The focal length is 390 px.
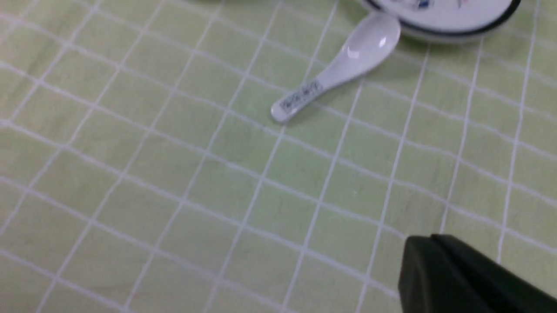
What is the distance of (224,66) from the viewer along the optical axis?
13.34 inches

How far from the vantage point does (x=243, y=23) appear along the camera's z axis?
358 millimetres

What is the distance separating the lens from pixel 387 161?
32.2 cm

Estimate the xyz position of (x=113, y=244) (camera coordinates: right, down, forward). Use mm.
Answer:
(-117, 55, 268)

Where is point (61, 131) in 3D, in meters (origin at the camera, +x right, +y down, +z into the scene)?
(-0.168, -0.024, 0.297)

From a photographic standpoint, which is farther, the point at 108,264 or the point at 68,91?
the point at 68,91

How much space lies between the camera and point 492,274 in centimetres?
8.1

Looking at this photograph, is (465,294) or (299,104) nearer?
(465,294)

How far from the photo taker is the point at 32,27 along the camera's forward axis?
1.080 ft

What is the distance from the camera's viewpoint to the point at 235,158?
30.6 centimetres

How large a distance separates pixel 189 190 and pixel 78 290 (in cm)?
9.5

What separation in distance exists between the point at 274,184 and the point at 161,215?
3.32 inches

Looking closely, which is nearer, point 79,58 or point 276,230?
point 276,230

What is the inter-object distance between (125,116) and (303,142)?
141 millimetres

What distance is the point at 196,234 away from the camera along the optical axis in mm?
278

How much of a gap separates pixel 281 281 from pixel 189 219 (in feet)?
0.26

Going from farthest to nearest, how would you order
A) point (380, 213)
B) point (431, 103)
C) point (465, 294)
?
point (431, 103) > point (380, 213) > point (465, 294)

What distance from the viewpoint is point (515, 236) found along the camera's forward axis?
0.31m

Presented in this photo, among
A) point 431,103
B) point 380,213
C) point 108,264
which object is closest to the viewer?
point 108,264

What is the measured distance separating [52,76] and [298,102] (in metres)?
0.20

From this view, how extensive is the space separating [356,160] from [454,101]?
11.3 centimetres

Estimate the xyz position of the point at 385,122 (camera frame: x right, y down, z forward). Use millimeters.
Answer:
(85, -35, 337)

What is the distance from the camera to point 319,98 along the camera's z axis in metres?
0.34
